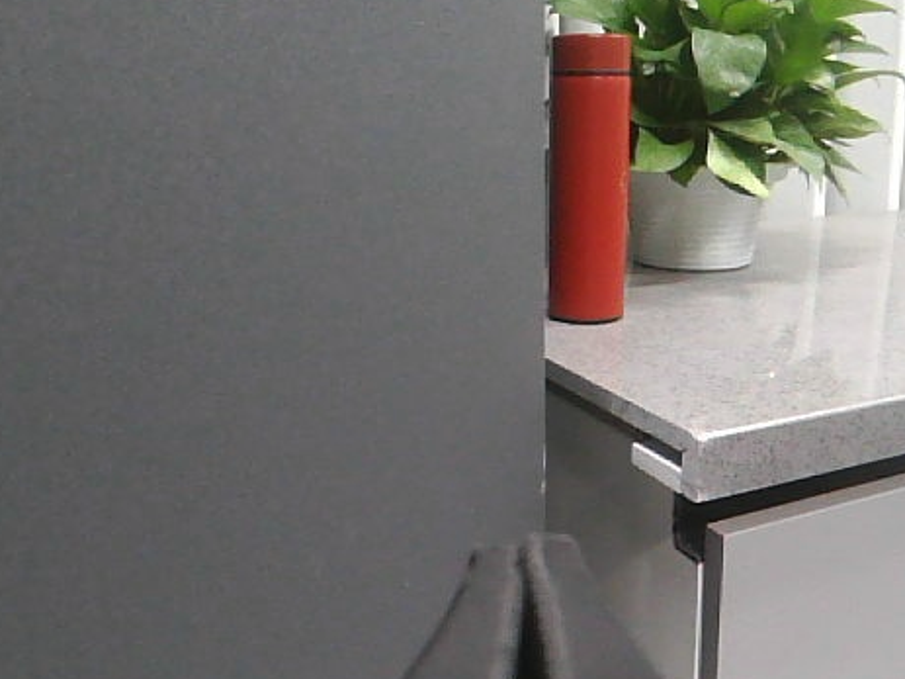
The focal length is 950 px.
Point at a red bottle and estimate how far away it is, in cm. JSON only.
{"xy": [589, 122], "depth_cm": 74.9}
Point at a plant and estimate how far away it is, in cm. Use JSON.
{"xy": [741, 69], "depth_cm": 87.6}
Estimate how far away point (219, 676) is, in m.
0.415
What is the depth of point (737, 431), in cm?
57.3
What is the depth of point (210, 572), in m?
0.402
